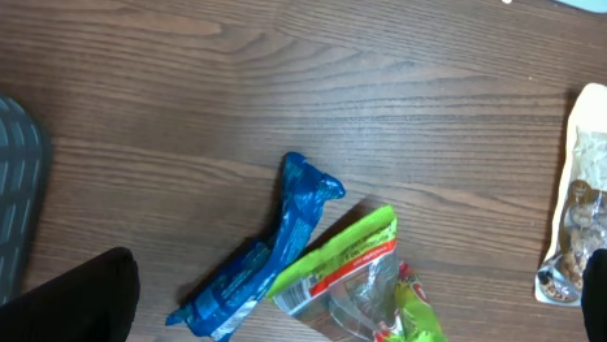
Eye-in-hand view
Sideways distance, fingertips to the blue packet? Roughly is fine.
11 cm left or so.
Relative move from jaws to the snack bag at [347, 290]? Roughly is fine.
It needs 1 cm left, 20 cm down and 18 cm forward.
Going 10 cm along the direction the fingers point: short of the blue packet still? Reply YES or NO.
YES.
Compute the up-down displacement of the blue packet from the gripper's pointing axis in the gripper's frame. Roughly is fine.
That's 21 cm down, gripper frame.
